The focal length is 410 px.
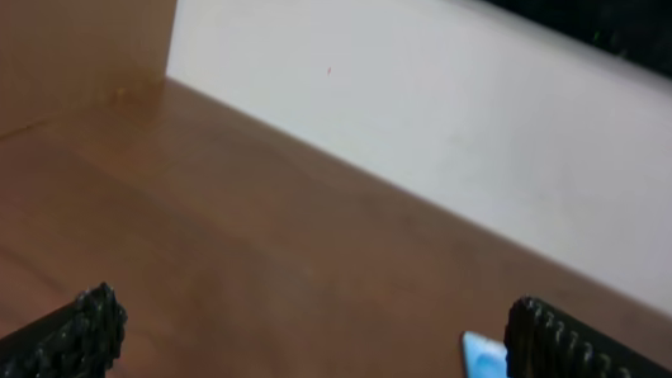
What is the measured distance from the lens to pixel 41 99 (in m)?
0.604

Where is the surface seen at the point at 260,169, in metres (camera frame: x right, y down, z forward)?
(-0.138, -0.036, 0.745)

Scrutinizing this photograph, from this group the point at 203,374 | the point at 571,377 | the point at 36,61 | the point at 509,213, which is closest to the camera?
the point at 571,377

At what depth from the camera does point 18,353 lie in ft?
0.215

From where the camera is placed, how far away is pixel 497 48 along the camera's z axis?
715mm

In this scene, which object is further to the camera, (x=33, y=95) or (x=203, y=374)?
(x=33, y=95)

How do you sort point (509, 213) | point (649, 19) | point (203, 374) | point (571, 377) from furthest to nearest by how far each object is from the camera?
1. point (509, 213)
2. point (649, 19)
3. point (203, 374)
4. point (571, 377)

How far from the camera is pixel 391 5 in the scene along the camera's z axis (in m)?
0.721

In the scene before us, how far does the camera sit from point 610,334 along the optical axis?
740 mm

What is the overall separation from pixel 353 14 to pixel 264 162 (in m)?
0.317

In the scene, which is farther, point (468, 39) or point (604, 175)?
point (604, 175)

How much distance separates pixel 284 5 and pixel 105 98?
14.89 inches

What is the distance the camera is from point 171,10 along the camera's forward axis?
80.5 centimetres

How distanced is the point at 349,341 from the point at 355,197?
1.044 feet

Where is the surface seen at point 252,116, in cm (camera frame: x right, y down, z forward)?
(-18.2, -15.9, 88.5)

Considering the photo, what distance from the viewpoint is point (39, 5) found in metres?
0.530

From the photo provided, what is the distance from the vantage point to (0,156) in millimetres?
539

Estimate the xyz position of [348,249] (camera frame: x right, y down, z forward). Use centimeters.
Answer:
(1.8, 9.5, 66.1)

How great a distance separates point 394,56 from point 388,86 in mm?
58

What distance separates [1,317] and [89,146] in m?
0.312

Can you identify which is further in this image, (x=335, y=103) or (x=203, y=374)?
(x=335, y=103)

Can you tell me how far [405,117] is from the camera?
31.73 inches

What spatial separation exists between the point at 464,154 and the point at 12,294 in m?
0.731
